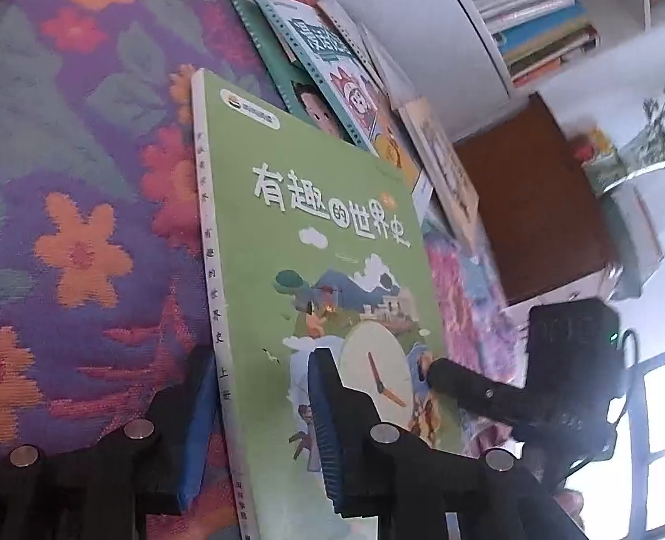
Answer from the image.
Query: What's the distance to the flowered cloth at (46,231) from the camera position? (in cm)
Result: approx. 7.8 cm
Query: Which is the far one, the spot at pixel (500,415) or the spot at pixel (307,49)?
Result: the spot at pixel (307,49)
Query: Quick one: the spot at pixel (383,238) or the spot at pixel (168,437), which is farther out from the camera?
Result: the spot at pixel (383,238)
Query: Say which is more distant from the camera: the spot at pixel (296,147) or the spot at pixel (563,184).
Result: the spot at pixel (563,184)
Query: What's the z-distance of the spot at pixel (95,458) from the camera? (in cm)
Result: approx. 5.9 cm
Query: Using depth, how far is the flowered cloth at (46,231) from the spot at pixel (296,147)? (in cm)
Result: approx. 12.4 cm
